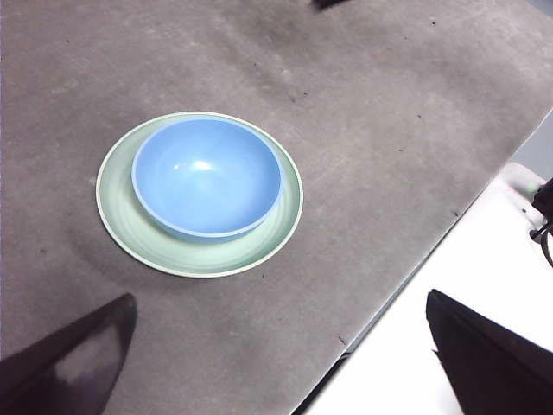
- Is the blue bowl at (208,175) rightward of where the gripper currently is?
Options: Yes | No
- No
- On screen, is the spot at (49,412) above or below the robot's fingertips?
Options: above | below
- below
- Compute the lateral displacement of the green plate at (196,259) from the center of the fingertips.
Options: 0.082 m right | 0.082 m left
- 0.082 m left
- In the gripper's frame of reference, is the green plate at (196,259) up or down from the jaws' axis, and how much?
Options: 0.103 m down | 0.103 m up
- 0.103 m down
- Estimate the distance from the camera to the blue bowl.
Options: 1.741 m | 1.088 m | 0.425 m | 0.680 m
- 0.425 m
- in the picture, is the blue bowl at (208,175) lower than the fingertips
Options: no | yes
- no
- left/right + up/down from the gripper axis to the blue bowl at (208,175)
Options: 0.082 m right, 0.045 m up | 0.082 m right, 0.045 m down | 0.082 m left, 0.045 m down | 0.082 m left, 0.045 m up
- 0.082 m left, 0.045 m down
